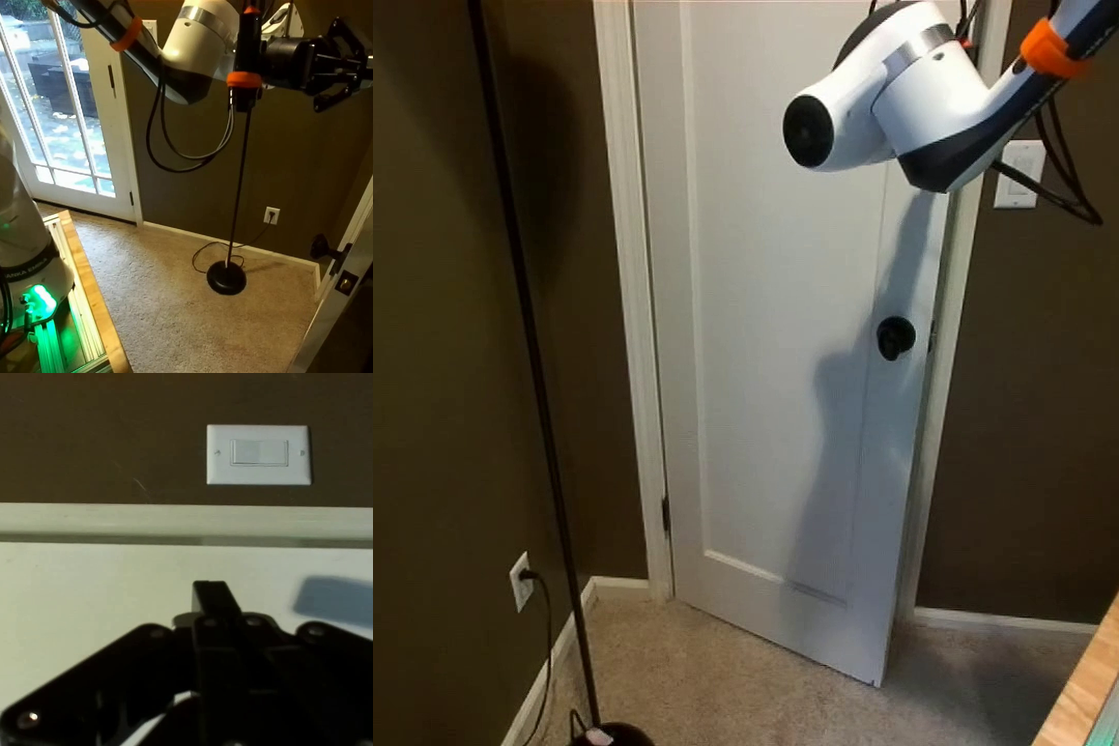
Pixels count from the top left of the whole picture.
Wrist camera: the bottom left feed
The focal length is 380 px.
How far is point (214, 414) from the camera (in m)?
0.468
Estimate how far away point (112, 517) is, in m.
0.433
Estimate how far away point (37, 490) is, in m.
0.455
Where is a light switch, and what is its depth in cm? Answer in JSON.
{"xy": [259, 454], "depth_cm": 45.7}
